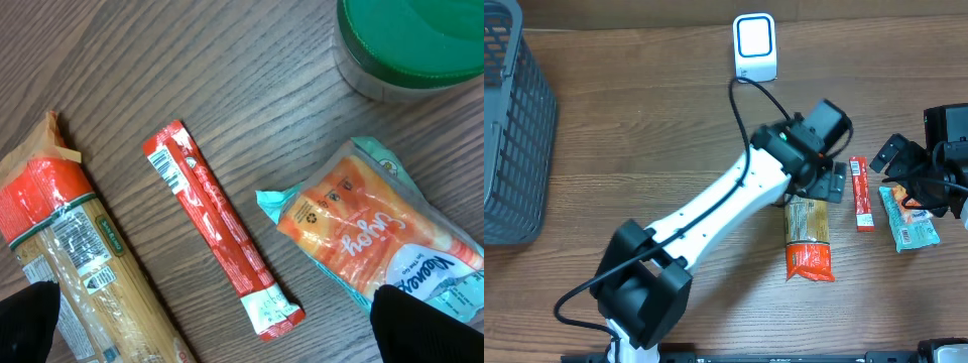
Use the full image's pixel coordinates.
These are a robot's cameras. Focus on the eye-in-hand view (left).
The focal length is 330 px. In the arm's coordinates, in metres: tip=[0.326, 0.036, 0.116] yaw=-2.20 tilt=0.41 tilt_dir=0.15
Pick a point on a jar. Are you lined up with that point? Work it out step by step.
Jar: pixel (438, 45)
Spot straight below the gripper: (269, 215)
Gap right in the picture ≈ 0.062 m
Gap up in the picture ≈ 0.076 m
Picture right, in the arm's axes = (cos(yaw), sin(yaw)) = (cos(-2.20), sin(-2.20)) = (-0.589, -0.808)
Picture up, in the arm's axes = (-sin(yaw), cos(yaw)) = (0.808, -0.589)
Move = gap right × picture right + gap up × picture up = 0.062 × (-0.589, -0.808) + 0.076 × (0.808, -0.589) = (0.025, -0.095) m
Target = tip + move = (0.326, 0.036) + (0.025, -0.095) = (0.351, -0.059) m
Distance to move = √(0.025² + (-0.095)²) = 0.098 m
Lined up (within 0.02 m)? 0.098 ≥ 0.02, so no
